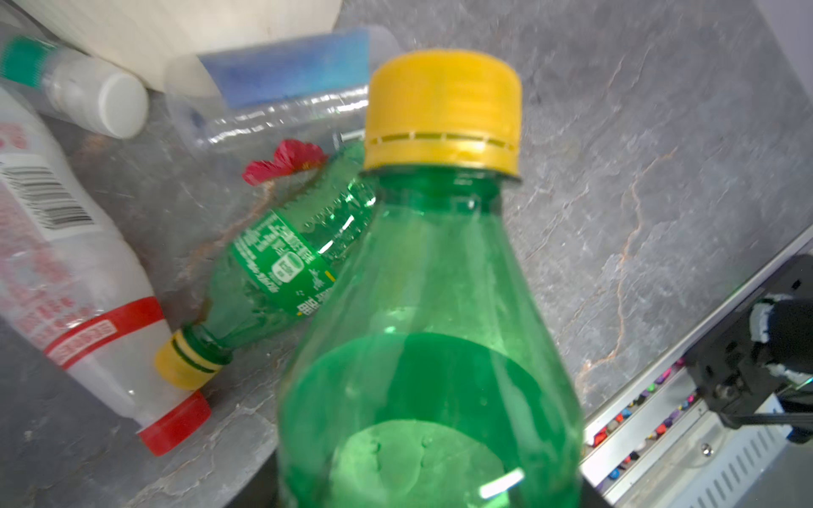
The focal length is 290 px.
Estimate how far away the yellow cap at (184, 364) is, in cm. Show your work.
Physical span ≈ 2.8 cm
Opposite edges: (162, 346), (205, 382)
Apparent span = sqrt((205 - 162)^2 + (382 - 346)^2) = 56 px
Distance = focal length * physical span / apparent span = 290 * 2.8 / 56 = 14.5 cm
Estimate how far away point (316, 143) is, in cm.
17.2
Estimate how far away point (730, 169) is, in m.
0.302
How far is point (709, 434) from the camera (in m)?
0.252
